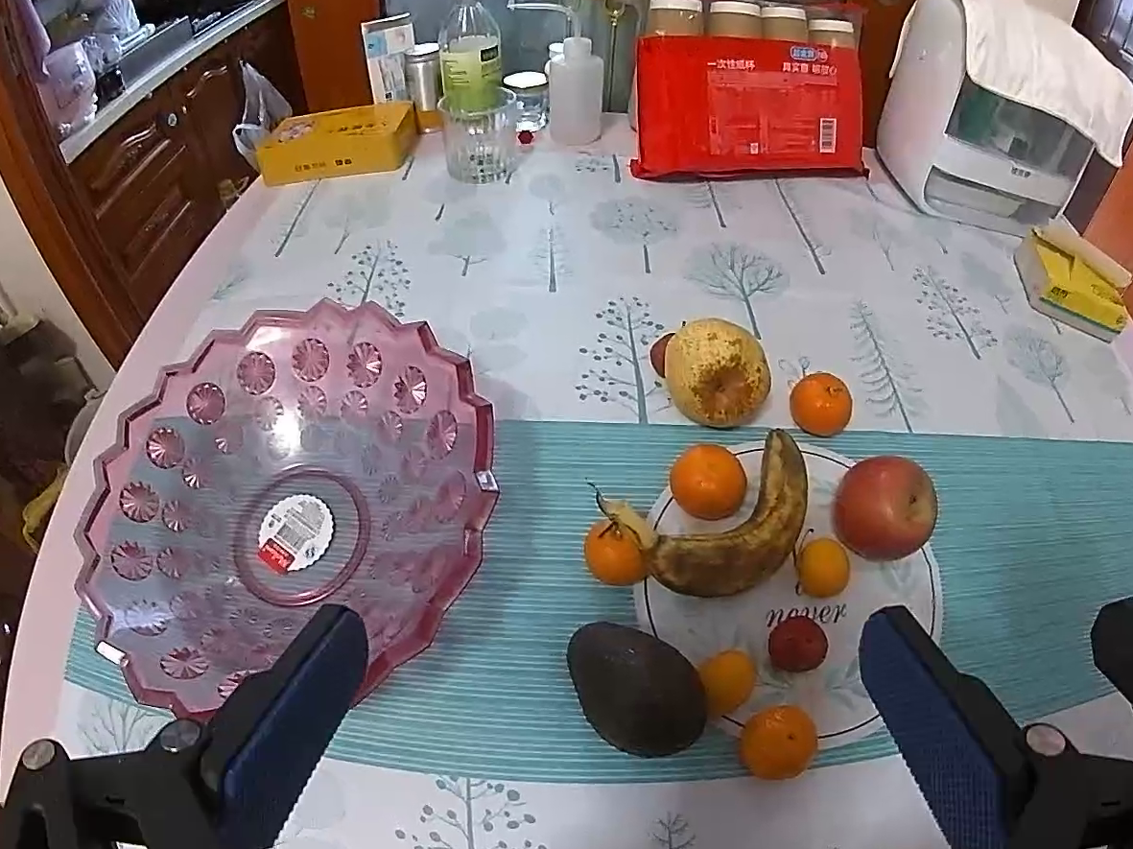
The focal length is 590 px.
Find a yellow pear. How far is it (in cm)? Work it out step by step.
Location: (719, 371)
Edges: (716, 318), (716, 427)
Size in the image = 427 − 318 = 109 px
Actual size ≈ 6.9 cm
Depth = focal length × actual size / size in the image = 590 × 6.9 / 109 = 37.3 cm
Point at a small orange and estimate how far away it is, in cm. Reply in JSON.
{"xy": [726, 680], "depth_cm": 28.0}
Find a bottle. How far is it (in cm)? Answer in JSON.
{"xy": [472, 52], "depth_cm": 54.2}
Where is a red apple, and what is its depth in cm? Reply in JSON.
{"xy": [885, 507], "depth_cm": 31.5}
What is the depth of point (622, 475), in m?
0.376
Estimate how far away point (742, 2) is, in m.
0.482
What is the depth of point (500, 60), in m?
0.582
